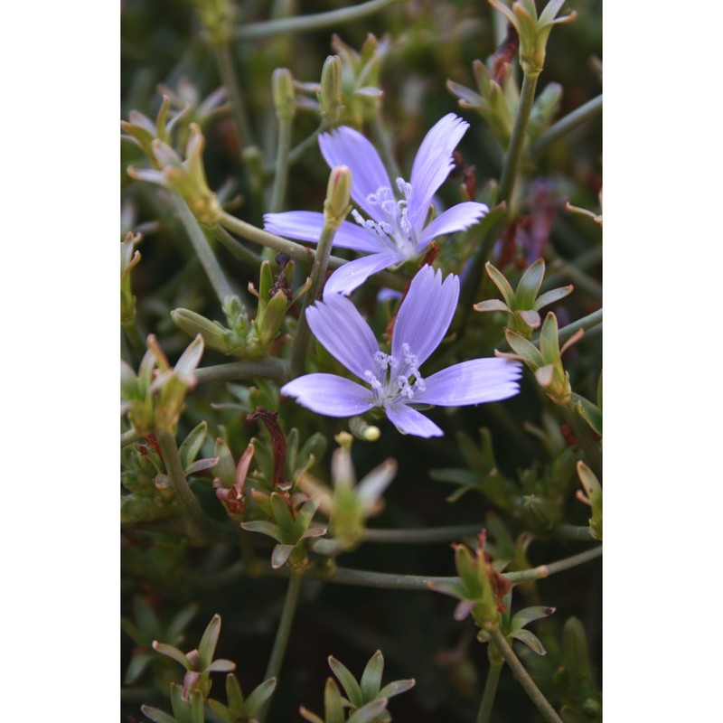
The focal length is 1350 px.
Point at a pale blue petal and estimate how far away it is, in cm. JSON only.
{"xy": [314, 227], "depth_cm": 14.1}
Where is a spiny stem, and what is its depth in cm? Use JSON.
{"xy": [299, 249], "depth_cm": 13.8}
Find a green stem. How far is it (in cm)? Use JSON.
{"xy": [502, 196], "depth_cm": 15.4}
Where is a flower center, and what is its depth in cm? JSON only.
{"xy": [391, 218], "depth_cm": 14.4}
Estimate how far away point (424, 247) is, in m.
0.144
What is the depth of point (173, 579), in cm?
15.4
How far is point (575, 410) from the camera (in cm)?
13.9
